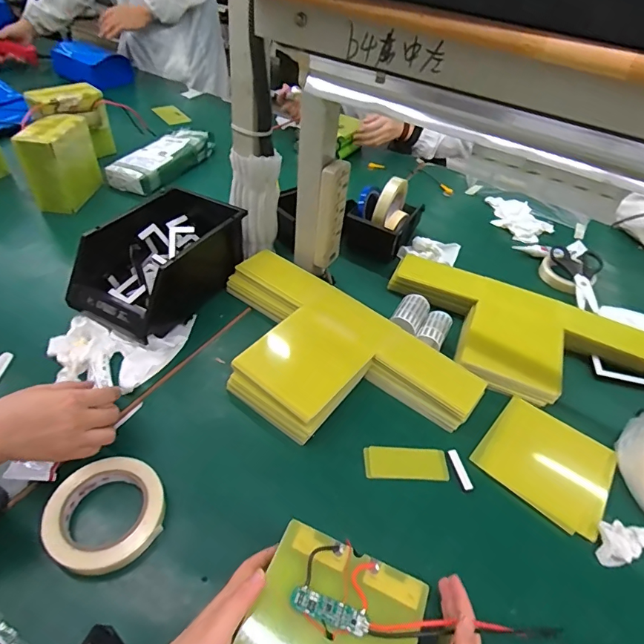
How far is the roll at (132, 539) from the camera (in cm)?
46.6
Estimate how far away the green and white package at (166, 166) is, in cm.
104.1
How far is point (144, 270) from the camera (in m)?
0.639
